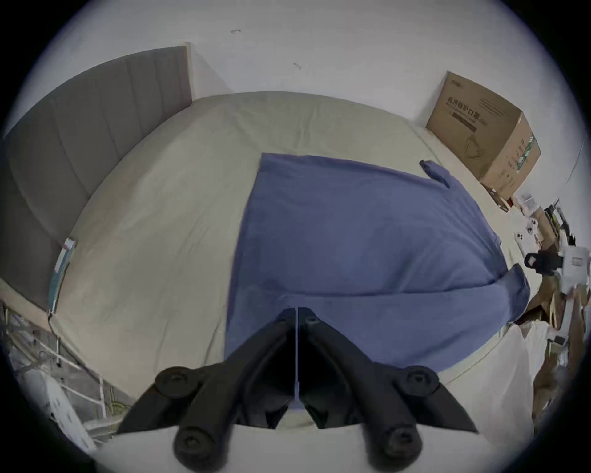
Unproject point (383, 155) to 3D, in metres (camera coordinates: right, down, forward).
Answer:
(0.227, -0.214, 0.389)

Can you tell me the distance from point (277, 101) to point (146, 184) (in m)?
0.61

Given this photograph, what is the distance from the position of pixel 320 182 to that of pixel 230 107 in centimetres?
55.5

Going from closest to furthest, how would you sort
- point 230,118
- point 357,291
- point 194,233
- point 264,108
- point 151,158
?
point 357,291 → point 194,233 → point 151,158 → point 230,118 → point 264,108

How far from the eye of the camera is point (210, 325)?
15.3 cm

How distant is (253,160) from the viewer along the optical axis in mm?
312

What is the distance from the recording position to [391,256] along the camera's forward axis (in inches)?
8.63

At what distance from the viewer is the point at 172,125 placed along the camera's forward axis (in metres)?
0.44

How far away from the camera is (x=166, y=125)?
1.457 ft

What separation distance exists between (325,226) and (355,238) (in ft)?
0.14

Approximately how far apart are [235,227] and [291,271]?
3.78 inches

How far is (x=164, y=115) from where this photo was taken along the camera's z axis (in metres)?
0.48

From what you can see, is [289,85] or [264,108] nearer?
[264,108]

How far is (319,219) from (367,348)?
0.17 m

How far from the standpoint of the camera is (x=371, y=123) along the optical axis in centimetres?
53.8

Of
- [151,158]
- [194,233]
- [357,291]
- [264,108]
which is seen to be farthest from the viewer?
[264,108]

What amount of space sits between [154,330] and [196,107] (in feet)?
2.82

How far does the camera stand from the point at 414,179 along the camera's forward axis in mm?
340

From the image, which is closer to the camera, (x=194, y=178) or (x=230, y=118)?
(x=194, y=178)

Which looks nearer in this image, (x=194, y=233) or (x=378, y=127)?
(x=194, y=233)

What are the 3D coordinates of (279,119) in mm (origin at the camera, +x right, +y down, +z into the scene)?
(-48, -356, 451)

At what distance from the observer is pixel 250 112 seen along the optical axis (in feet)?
1.59

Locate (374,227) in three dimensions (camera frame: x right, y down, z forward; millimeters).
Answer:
(118, -15, 246)
